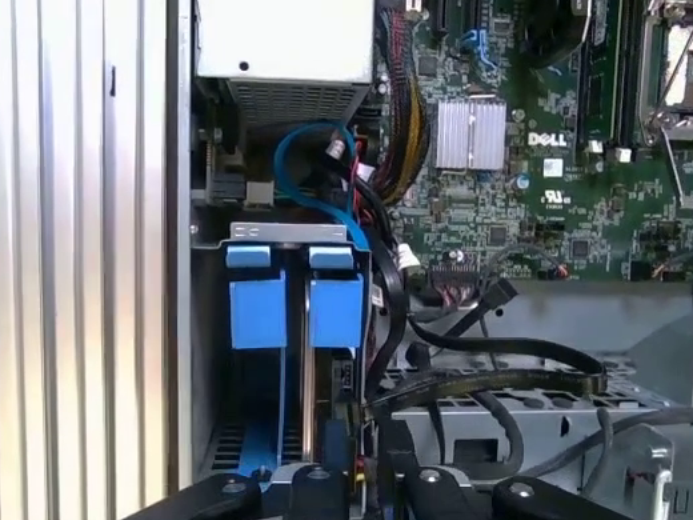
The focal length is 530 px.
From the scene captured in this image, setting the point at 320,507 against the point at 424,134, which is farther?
the point at 424,134

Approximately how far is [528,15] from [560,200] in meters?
0.117

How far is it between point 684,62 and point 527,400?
251 millimetres

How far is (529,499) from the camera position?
0.108 metres

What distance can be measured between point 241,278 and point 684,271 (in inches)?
12.67

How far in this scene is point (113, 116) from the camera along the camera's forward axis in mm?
336

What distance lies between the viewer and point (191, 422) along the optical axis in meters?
0.188

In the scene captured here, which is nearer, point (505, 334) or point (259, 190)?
point (259, 190)

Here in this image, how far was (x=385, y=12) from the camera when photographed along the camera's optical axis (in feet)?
0.859

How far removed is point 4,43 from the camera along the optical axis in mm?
323

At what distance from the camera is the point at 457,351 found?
351 millimetres

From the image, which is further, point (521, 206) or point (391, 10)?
point (521, 206)

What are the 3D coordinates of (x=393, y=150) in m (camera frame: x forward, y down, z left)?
(0.274, -0.056, -0.024)

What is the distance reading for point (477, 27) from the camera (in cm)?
33.2

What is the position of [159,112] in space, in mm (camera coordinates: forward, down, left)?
(340, -96, 122)

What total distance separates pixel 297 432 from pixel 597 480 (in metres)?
0.138

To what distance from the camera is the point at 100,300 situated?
0.341m

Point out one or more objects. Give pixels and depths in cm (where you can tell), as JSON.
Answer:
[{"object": "disk", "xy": [328, 368], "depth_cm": 21.1}, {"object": "black cables", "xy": [512, 346]}]
